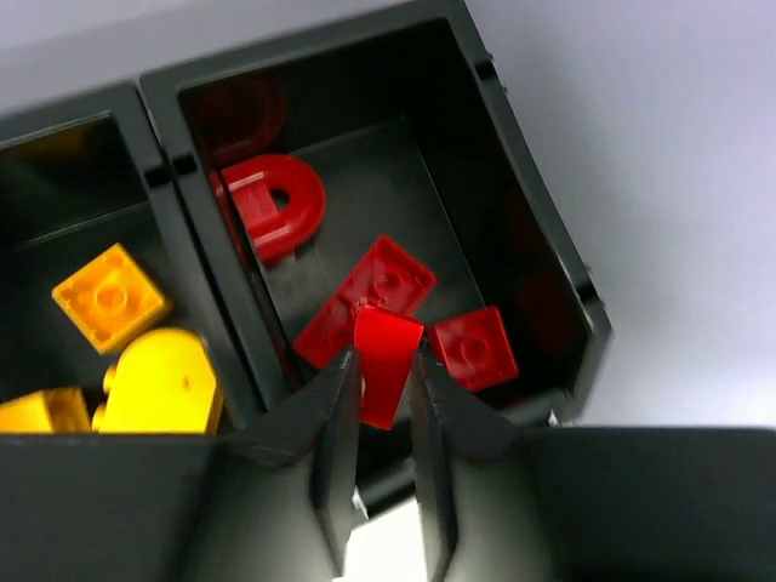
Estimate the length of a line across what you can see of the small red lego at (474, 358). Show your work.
Actual size ≈ 3.4 cm
Endpoints: (461, 317), (484, 388)
Size in the image = √((484 − 461)² + (388 − 317)²) = 75 px
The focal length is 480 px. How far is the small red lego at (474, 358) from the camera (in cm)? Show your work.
Depth = focal length × actual size / size in the image = 480 × 3.4 / 75 = 21.8 cm
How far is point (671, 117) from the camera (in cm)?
19.5
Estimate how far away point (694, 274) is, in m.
0.192
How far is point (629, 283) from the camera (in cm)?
20.2
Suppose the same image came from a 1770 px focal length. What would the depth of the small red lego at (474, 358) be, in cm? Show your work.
Depth = focal length × actual size / size in the image = 1770 × 3.4 / 75 = 80.2 cm
